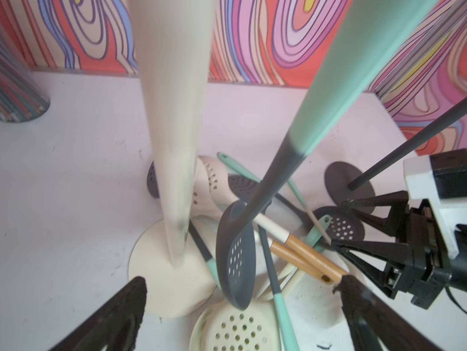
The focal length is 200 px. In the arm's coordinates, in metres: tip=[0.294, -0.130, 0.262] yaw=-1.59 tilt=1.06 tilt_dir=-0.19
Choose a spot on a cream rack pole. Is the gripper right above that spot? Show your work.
Cream rack pole: pixel (172, 124)
Spot straight below the gripper: (195, 303)
Offset right in the picture ≈ -0.039 m
Offset up in the picture ≈ 0.037 m
Picture right, in the arm's axes = (cos(yaw), sin(yaw)) = (cos(-1.59), sin(-1.59)) = (-0.019, -1.000)
Picture up, in the arm's axes = (-sin(yaw), cos(yaw)) = (1.000, -0.019)
Move = offset right × picture right + offset up × picture up = -0.039 × (-0.019, -1.000) + 0.037 × (1.000, -0.019) = (0.038, 0.038) m
Target = tip + move = (0.294, -0.130) + (0.038, 0.038) = (0.332, -0.092) m
Length of the move = √(0.038² + 0.038²) = 0.054 m
Lined up (within 0.02 m)? 0.054 ≥ 0.02, so no
